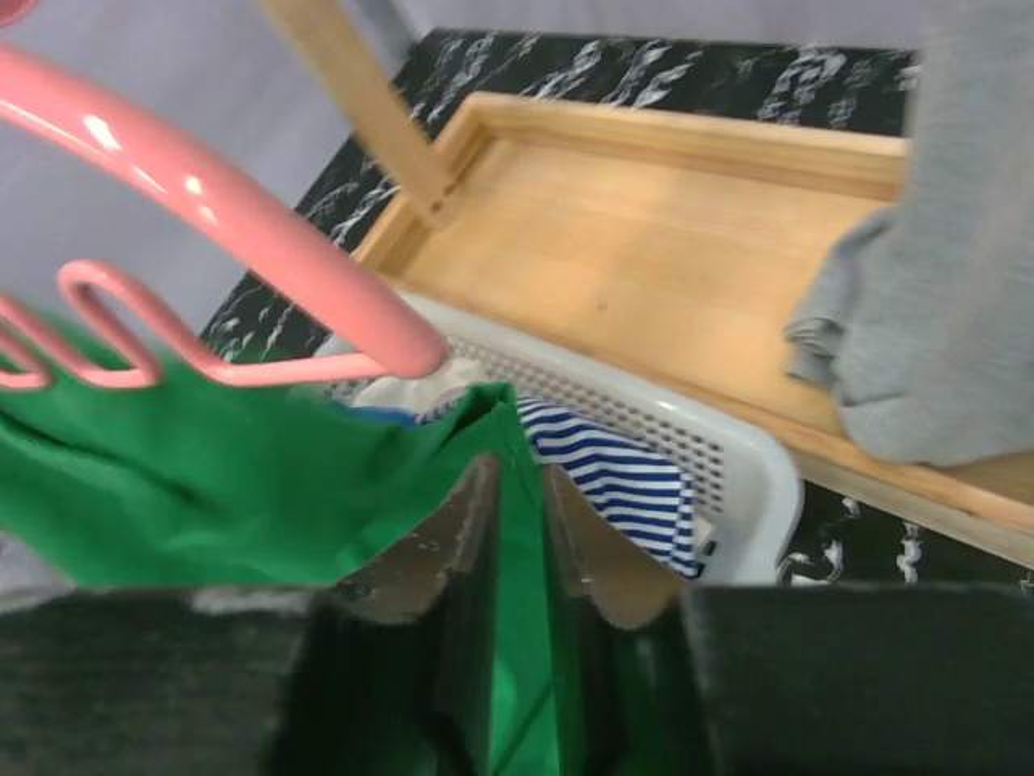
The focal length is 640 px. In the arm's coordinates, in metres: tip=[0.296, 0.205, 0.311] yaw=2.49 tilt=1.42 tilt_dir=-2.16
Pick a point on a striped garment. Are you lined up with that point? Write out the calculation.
Striped garment: pixel (622, 493)
Where the gripper would land if lowered straight down: (515, 477)
Gap right in the picture ≈ -0.024 m (measured parallel to the ground, though from here the point appears right of the landing spot)
Gap up in the picture ≈ 0.078 m (measured parallel to the ground, though from here the point appears below the landing spot)
Picture right, in the arm's axes = (cos(yaw), sin(yaw)) = (cos(2.49), sin(2.49)) = (-0.795, 0.606)
Picture up, in the arm's axes = (-sin(yaw), cos(yaw)) = (-0.606, -0.795)
Move = gap right × picture right + gap up × picture up = -0.024 × (-0.795, 0.606) + 0.078 × (-0.606, -0.795) = (-0.028, -0.077) m
Goal = tip + move = (0.296, 0.205) + (-0.028, -0.077) = (0.268, 0.128) m
Distance to move = √((-0.028)² + (-0.077)²) = 0.082 m
Lined up (within 0.02 m)? 0.082 ≥ 0.02, so no
